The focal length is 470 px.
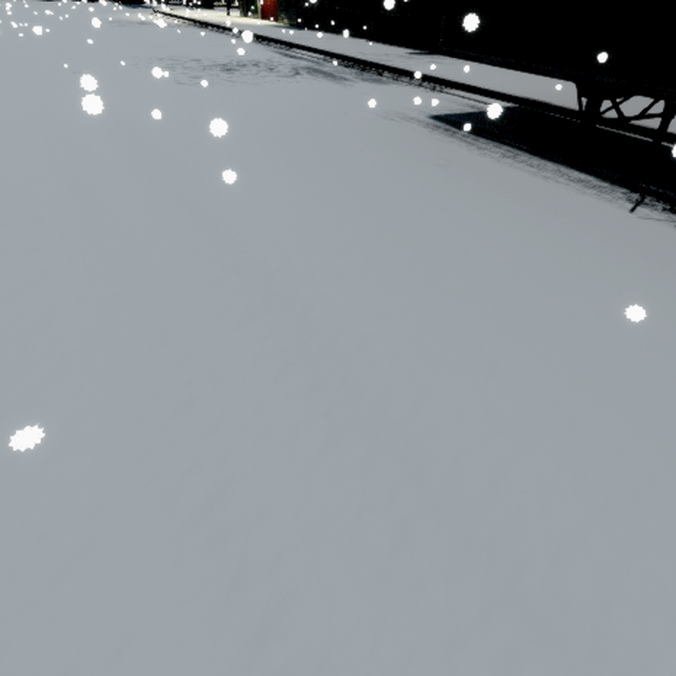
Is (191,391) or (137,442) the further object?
(191,391)

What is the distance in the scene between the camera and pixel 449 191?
5.91 meters

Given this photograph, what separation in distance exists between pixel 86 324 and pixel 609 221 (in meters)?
5.52

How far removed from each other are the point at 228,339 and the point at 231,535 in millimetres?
1465

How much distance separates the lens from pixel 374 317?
11.9ft

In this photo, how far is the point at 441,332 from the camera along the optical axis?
11.5 ft

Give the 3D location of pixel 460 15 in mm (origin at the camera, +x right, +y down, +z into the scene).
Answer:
(2217, -5850, 7889)

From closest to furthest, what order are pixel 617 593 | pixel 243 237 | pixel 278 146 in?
pixel 617 593 < pixel 243 237 < pixel 278 146

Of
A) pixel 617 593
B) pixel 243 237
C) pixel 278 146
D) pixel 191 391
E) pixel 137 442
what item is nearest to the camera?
pixel 617 593

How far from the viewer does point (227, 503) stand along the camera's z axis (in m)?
2.36

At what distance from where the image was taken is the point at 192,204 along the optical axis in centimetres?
523

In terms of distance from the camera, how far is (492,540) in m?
2.25

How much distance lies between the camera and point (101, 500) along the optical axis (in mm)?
2359

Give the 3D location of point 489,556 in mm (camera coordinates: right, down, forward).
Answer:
(689, 979, 2189)

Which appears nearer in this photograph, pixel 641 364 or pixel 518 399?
pixel 518 399

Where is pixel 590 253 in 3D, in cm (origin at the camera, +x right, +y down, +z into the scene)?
(258, -87, 462)

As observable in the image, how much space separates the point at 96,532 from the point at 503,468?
2023 millimetres

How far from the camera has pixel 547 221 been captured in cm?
524

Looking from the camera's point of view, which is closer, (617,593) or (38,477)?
(617,593)

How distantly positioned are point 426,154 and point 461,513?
6.22m

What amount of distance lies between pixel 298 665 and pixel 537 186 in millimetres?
6167

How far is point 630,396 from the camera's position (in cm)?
302

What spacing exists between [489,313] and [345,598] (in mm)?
2430
